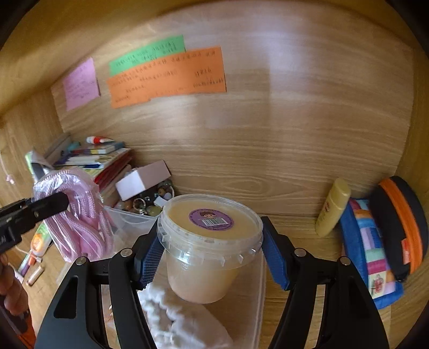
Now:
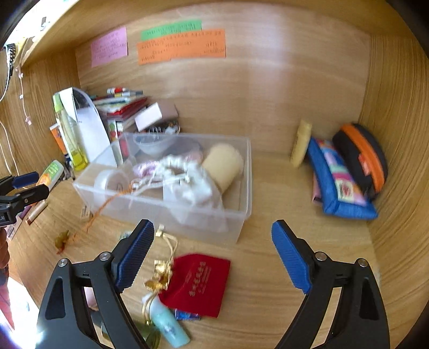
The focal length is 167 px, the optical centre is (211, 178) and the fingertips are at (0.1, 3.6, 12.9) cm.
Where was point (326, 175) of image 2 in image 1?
[361, 264]
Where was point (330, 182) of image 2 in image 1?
[363, 274]
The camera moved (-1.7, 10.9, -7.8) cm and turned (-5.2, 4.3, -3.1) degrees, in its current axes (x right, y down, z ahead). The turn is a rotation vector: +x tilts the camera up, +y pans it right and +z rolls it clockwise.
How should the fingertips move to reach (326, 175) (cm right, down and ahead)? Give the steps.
Same point in image 1: (361, 264)
Lens distortion: too large to triangulate
Depth ≈ 22.1 cm
Right of the camera ≈ 18.5 cm
Down from the camera ≈ -0.6 cm
From the fingertips = (right, down, depth) - fingertips = (18.5, -0.6, 22.1) - (0.1, 3.6, 12.9) = (18.4, -4.2, 9.2) cm
Between the fingers? no
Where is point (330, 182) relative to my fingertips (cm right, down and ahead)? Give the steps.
Same point in image 1: (363, 274)
Lens distortion: too large to triangulate
Depth ≈ 20.8 cm
Right of the camera ≈ 18.2 cm
Down from the camera ≈ 0.6 cm
From the fingertips = (right, down, depth) - fingertips = (18.2, 0.6, 20.8) - (0.1, 3.6, 12.9) = (18.1, -3.0, 7.9) cm
Between the fingers? no
